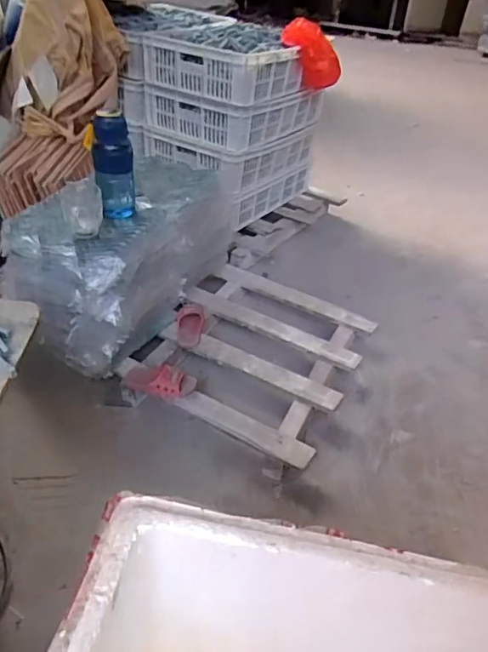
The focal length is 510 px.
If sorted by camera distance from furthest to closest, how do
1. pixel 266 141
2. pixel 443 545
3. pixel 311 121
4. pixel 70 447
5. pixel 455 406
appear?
pixel 311 121 > pixel 266 141 > pixel 455 406 > pixel 70 447 > pixel 443 545

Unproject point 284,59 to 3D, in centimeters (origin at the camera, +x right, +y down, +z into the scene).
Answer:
(13.4, -88.3, 169.4)

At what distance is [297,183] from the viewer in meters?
2.137

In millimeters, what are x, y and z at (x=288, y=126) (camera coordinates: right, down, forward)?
(170, -761, 1952)

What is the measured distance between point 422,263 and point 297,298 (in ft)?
2.322

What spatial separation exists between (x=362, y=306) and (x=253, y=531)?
50.87 inches

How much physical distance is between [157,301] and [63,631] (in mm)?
987

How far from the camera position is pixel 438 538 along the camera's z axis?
973 millimetres

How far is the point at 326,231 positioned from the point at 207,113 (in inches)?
25.78

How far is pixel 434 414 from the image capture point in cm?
128.0

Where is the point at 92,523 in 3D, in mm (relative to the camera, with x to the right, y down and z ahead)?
(-289, 375, 975)

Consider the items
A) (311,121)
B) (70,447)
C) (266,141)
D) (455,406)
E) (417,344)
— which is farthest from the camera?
(311,121)

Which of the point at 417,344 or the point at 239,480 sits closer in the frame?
the point at 239,480

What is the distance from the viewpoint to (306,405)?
3.796ft

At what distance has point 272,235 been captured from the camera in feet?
6.048

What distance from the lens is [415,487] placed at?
1.083m

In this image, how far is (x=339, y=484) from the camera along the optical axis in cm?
105.7

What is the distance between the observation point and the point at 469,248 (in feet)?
7.618

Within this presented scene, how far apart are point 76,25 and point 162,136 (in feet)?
1.455

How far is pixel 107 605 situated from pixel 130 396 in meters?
0.852

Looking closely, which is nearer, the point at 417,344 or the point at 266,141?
the point at 417,344

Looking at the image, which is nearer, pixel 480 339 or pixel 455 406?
pixel 455 406

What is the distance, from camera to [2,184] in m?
1.353
